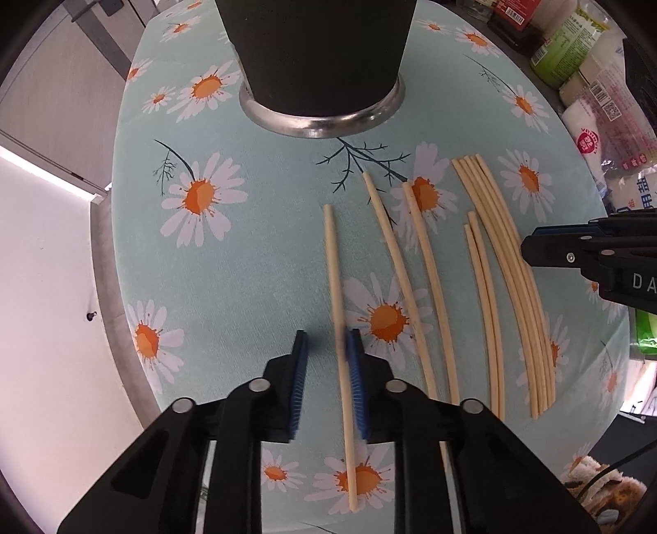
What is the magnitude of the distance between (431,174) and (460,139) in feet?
0.14

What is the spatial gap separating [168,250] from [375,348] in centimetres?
13.6

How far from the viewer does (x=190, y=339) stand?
12.9cm

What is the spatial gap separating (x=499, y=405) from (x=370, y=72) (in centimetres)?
21.4

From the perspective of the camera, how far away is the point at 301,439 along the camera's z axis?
12.3 cm

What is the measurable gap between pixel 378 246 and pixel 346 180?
0.138 ft

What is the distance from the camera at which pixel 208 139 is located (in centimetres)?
14.2

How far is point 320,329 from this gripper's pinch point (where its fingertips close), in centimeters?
0.8

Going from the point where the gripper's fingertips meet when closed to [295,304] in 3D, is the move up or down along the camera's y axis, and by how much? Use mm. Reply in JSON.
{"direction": "up", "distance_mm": 19}

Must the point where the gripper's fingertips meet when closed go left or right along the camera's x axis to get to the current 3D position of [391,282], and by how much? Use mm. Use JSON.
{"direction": "right", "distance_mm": 32}

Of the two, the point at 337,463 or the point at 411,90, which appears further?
the point at 411,90

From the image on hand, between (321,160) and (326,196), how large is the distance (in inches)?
0.96

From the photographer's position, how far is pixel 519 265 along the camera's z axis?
13.0cm

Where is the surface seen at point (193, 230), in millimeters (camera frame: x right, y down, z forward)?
(-82, -27, 135)

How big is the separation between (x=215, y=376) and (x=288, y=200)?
10.9 cm

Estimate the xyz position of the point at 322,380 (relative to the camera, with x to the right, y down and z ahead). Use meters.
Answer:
(-0.004, 0.056, 0.127)

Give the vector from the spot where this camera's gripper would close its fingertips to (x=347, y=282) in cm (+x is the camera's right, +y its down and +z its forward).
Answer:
(0.9, -3.1, 0.2)

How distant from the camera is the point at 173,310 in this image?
131 millimetres

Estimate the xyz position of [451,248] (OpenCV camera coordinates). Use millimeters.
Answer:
(69, -15, 133)

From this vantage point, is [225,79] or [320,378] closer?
[320,378]

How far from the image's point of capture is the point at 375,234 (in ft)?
0.44

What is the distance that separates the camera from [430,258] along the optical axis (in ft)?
0.42

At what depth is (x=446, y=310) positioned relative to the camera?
0.13 metres

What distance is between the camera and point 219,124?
14.3 cm
